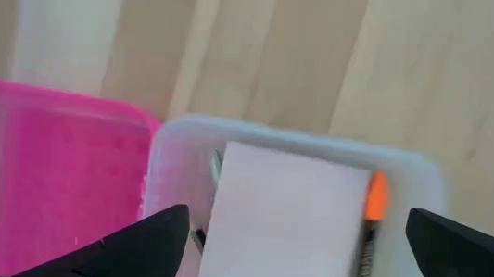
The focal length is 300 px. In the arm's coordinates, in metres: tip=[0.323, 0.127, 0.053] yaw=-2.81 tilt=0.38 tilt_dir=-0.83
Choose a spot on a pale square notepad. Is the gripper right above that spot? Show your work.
Pale square notepad: at (287, 222)
Where the gripper would land: (305, 206)
Gap right in the image: about -0.008 m
Gap up in the image: about -0.009 m
Image right, in the arm's axes = (cos(yaw), sin(yaw)) = (cos(-2.81), sin(-2.81)) = (-0.946, -0.326)
Image up, in the arm's axes = (-sin(yaw), cos(yaw)) = (0.326, -0.946)
Move = gap right * image right + gap up * image up = -0.008 * (-0.946, -0.326) + (-0.009) * (0.326, -0.946) = (0.005, 0.011) m
Goal = tip + move = (0.323, 0.127) + (0.005, 0.011) = (0.328, 0.138) m
Distance to move = sqrt(0.005^2 + 0.011^2) = 0.012 m
Lined up (within 0.02 m)? 0.012 < 0.02, so yes
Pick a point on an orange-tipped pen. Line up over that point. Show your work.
Orange-tipped pen: at (377, 196)
Where the gripper would land: (305, 206)
Gap right in the image: about 0.036 m
Gap up in the image: about 0.004 m
Image right, in the arm's axes = (cos(yaw), sin(yaw)) = (cos(-2.81), sin(-2.81)) = (-0.946, -0.326)
Image up, in the arm's axes = (-sin(yaw), cos(yaw)) = (0.326, -0.946)
Move = gap right * image right + gap up * image up = 0.036 * (-0.946, -0.326) + 0.004 * (0.326, -0.946) = (-0.033, -0.016) m
Goal = tip + move = (0.323, 0.127) + (-0.033, -0.016) = (0.290, 0.111) m
Distance to move = sqrt((-0.033)^2 + (-0.016)^2) = 0.037 m
Already lined up (within 0.02 m)? 0.037 >= 0.02, so no
